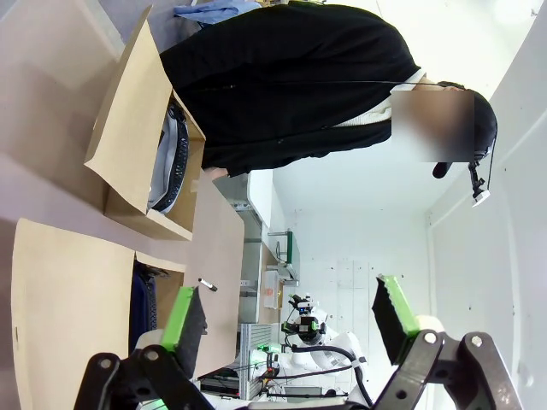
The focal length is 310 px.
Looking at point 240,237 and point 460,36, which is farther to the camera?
point 460,36

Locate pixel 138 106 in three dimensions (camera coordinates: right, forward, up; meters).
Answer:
(-0.185, 0.381, 0.141)

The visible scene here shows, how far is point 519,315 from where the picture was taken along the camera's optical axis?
1.625 m

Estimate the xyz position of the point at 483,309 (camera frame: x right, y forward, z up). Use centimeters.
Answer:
(180.5, 213.9, -86.1)

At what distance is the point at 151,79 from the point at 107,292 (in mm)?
312

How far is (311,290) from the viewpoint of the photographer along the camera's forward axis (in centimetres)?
369.8

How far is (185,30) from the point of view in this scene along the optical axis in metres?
2.010

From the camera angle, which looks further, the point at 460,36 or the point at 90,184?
the point at 460,36

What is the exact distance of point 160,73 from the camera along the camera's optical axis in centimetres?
44.6

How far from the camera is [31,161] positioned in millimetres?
306

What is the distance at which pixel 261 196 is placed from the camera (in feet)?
5.956

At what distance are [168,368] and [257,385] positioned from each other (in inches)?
97.91

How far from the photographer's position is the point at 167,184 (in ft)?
1.766

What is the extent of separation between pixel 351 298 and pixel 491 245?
5.955 ft

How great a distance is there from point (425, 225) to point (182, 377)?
4113 mm

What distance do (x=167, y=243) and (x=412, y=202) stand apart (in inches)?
139.94

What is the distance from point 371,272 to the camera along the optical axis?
360.9 centimetres

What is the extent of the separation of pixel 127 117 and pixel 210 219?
0.599 metres

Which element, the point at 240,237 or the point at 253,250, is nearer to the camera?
the point at 240,237

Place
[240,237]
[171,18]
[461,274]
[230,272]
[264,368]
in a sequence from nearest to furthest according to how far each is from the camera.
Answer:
[230,272]
[240,237]
[171,18]
[264,368]
[461,274]

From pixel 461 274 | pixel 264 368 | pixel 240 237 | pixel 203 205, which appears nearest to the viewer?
pixel 203 205

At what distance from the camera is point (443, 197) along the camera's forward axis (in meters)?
3.275

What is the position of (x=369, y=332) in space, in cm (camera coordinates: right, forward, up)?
(113.3, 333.7, -145.0)
